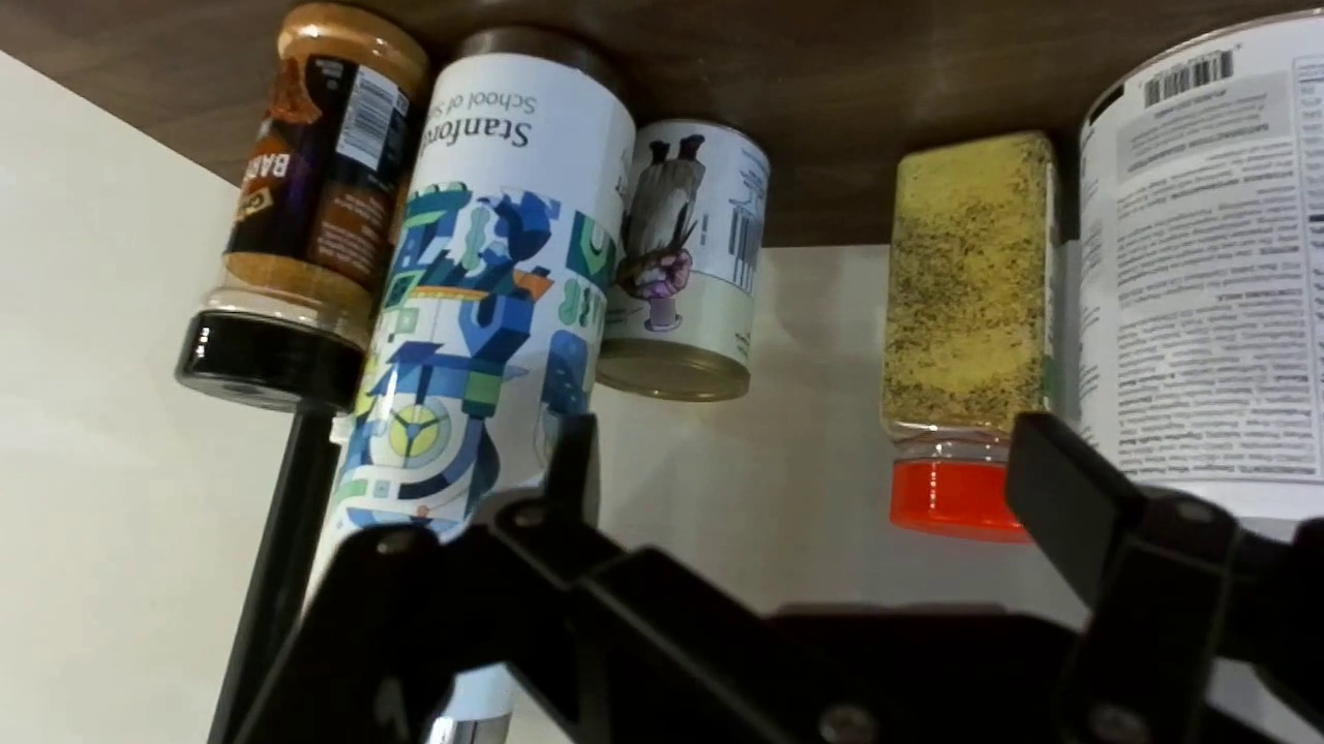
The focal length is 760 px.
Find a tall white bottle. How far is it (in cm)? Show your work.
Pixel: (497, 237)
Edge pixels: (387, 280), (601, 333)
Span in the image = sqrt((601 - 387)**2 + (333 - 280)**2) = 220 px
Real span ~ 7.1 cm
Distance from the camera = focal length * real span / span in the image = 760 * 7.1 / 220 = 24.5 cm
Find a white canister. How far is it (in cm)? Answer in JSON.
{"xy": [1206, 258], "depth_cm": 20.5}
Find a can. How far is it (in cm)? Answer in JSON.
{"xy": [704, 248], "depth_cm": 29.3}
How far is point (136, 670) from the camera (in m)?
0.63
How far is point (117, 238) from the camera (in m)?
0.77
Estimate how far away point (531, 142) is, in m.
0.25
